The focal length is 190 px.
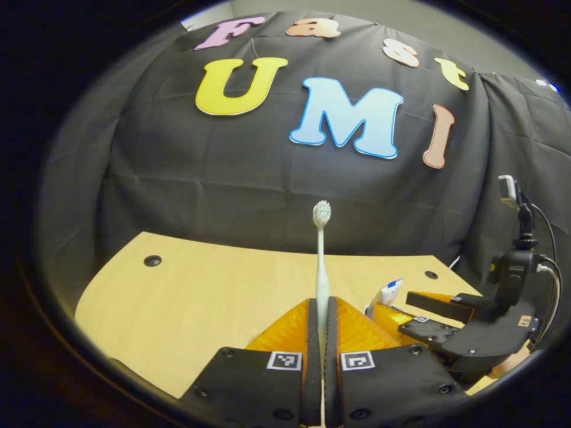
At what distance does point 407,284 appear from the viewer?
1.592 feet

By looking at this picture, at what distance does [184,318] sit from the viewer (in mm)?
311

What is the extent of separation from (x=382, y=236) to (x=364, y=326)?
757mm

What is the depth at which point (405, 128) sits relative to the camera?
23.18 inches

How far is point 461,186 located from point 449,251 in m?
0.44

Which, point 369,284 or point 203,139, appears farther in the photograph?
point 203,139

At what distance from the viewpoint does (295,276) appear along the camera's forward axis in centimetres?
53.4

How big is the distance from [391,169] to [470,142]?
59.2 cm

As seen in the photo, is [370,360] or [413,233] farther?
[413,233]

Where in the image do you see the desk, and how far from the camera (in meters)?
(191, 297), 0.383 meters

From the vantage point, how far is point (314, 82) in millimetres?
568

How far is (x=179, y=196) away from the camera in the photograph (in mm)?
687

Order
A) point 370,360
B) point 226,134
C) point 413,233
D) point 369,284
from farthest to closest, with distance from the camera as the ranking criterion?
1. point 413,233
2. point 226,134
3. point 369,284
4. point 370,360

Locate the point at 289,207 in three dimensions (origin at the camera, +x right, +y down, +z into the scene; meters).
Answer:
(0.014, -0.026, 0.708)

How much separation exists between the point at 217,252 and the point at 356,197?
0.56 meters

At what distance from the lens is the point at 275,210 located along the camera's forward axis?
71.0 centimetres

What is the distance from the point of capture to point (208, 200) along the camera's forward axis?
0.69 meters

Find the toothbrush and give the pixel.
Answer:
(322, 255)

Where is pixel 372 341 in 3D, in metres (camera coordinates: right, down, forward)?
(0.039, 0.071, 0.065)
